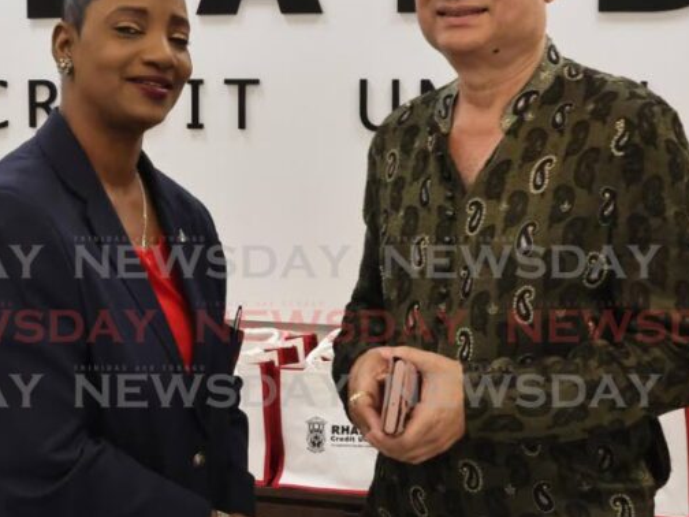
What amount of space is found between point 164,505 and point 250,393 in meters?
1.16

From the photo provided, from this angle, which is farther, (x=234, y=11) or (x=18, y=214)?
(x=234, y=11)

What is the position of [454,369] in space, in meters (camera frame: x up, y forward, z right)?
(-0.14, 1.30, 0.13)

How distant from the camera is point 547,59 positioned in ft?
4.66

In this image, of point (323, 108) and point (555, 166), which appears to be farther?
point (323, 108)

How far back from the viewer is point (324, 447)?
2.52 metres

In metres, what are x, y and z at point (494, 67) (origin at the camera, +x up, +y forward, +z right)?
(0.26, 1.41, 0.20)

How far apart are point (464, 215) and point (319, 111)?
150 cm

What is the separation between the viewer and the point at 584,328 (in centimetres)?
137

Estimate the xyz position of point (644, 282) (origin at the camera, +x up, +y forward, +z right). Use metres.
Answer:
(-0.03, 1.32, 0.37)

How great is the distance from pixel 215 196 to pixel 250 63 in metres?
0.39

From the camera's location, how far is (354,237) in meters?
2.88

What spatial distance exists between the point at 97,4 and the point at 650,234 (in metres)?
0.78

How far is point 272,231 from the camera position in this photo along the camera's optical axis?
291cm

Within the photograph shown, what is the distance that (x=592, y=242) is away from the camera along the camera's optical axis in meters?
1.34

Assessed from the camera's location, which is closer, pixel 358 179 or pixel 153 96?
pixel 153 96

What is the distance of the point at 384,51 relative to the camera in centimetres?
277

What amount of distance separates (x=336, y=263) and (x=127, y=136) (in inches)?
57.6

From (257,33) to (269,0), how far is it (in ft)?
0.31

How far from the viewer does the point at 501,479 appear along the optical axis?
1407 mm

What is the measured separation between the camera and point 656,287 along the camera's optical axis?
132 centimetres
